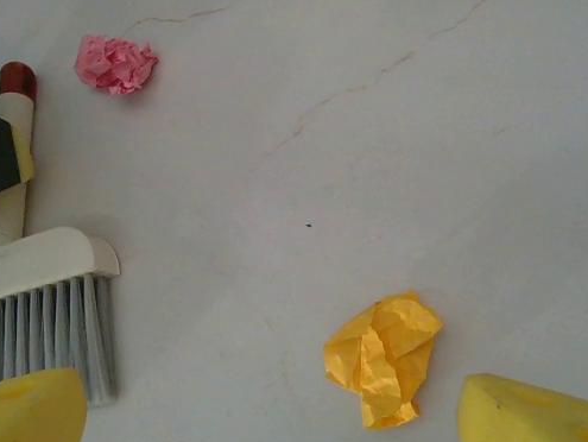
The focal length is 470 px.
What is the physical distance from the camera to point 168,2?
0.310 m

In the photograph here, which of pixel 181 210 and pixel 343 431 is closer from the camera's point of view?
pixel 343 431

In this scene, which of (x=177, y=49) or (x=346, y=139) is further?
(x=177, y=49)

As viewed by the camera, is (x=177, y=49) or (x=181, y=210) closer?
(x=181, y=210)

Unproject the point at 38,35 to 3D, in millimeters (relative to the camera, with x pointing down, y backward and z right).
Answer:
(-146, -352, -200)

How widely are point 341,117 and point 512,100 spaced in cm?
7.7

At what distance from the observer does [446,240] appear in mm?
202

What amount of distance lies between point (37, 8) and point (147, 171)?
0.210m

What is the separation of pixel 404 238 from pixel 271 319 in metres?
0.070

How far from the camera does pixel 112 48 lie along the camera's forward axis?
0.904 feet

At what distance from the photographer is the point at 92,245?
0.250 m

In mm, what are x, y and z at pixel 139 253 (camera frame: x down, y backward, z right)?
(18, -253, -85)

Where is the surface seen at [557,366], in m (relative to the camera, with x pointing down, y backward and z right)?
(0.053, -0.174, 0.096)

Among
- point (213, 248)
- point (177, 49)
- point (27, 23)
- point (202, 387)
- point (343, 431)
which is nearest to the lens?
point (343, 431)

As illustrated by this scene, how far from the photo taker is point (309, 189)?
0.231m

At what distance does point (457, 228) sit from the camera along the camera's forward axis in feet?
0.661

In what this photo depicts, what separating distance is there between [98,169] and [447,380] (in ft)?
0.749

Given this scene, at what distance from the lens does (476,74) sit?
8.68 inches

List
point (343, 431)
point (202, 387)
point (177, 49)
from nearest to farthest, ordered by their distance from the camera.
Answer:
point (343, 431), point (202, 387), point (177, 49)

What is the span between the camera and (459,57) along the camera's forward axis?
8.90 inches

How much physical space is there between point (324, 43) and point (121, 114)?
0.443 ft

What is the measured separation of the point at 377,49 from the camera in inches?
9.56
